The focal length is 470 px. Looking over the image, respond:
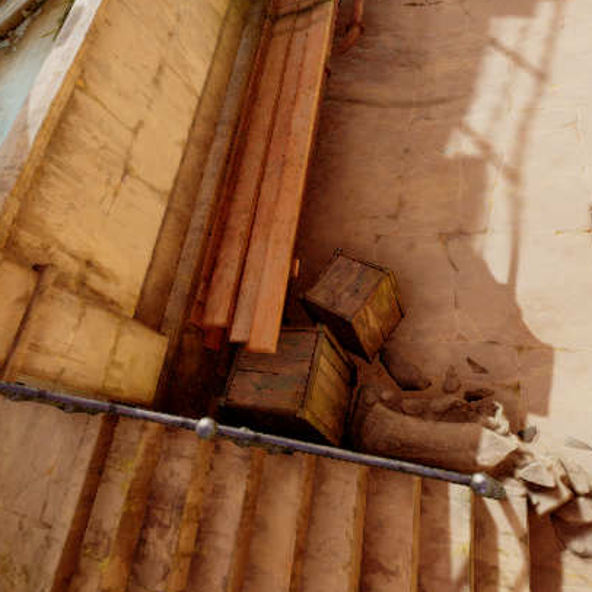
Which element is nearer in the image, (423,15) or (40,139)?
(40,139)

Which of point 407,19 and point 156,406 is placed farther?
point 407,19

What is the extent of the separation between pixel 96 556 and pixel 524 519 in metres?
2.57

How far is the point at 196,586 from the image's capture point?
2908 millimetres

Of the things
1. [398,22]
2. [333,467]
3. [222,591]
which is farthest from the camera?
[398,22]

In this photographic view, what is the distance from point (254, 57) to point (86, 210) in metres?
2.64

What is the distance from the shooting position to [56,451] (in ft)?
10.1

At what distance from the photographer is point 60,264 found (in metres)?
2.69

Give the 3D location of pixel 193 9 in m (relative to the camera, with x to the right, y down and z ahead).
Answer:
(-0.90, -2.49, 3.75)

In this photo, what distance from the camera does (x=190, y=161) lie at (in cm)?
374

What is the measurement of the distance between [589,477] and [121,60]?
4.21 meters

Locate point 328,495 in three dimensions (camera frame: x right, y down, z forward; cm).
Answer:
(19, 123, 310)

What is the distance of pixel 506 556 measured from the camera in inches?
122

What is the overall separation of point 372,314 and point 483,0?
208 inches

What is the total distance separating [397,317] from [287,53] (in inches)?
110

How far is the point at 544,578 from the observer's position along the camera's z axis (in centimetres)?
317

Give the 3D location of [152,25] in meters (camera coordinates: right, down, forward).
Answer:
(-1.11, -2.09, 3.32)

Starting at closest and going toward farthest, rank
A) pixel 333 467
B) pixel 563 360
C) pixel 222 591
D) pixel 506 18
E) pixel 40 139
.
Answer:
pixel 40 139
pixel 222 591
pixel 333 467
pixel 563 360
pixel 506 18

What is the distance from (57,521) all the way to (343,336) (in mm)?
2432

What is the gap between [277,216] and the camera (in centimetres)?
368

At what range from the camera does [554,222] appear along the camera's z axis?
430 centimetres

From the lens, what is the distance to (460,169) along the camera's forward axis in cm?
488

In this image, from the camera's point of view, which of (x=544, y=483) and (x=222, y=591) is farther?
(x=544, y=483)
